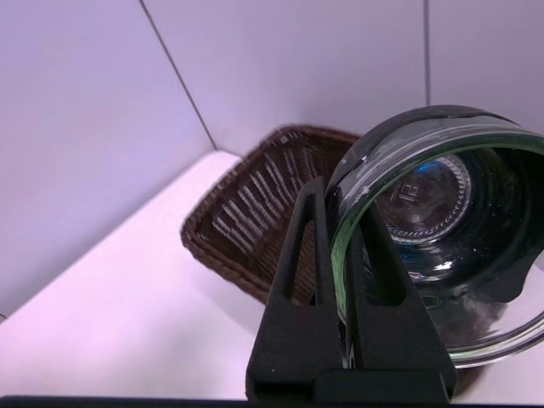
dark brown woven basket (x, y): (255, 210)
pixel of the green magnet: not in frame
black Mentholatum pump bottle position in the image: not in view
